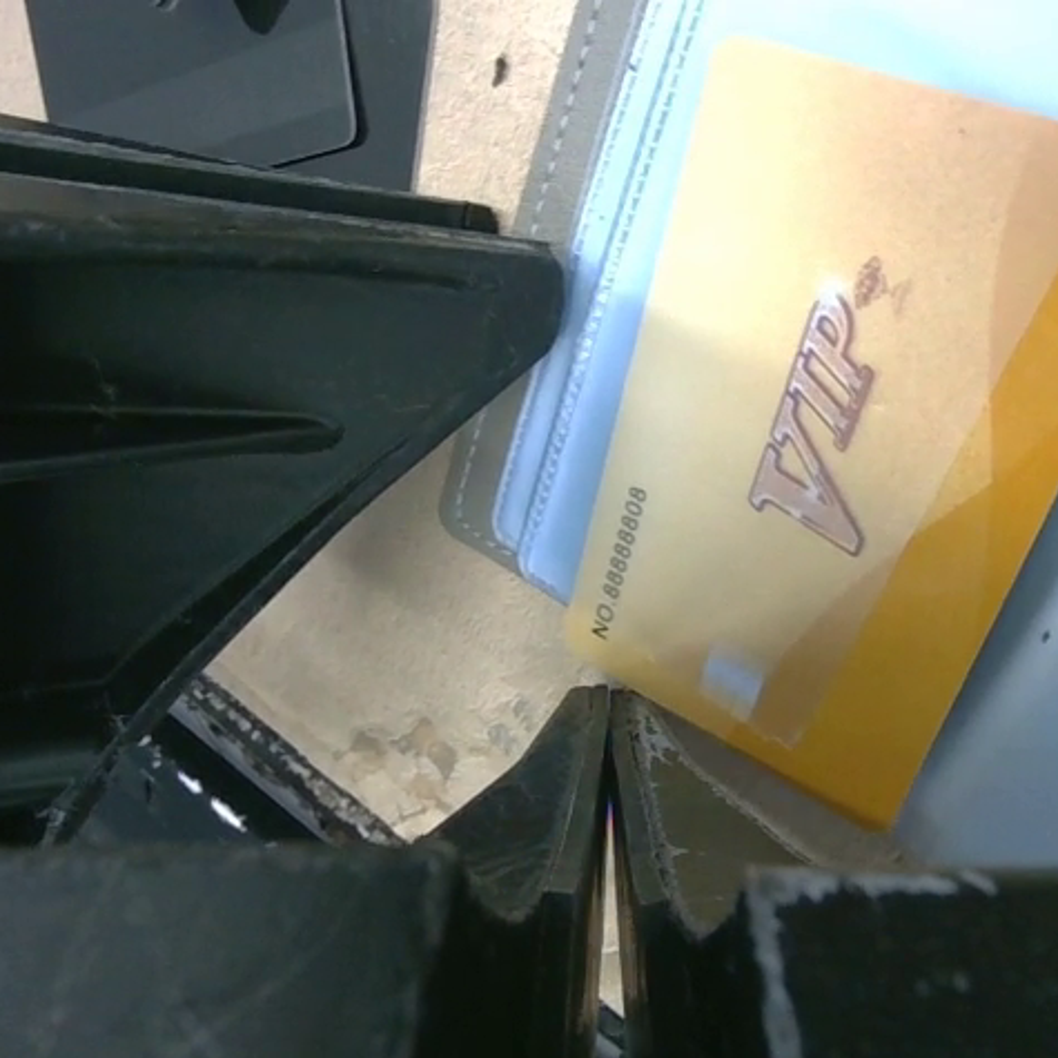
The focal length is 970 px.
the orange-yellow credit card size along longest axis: 8.4 centimeters.
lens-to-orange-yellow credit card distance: 10.4 centimeters.
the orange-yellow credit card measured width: 5.4 centimeters.
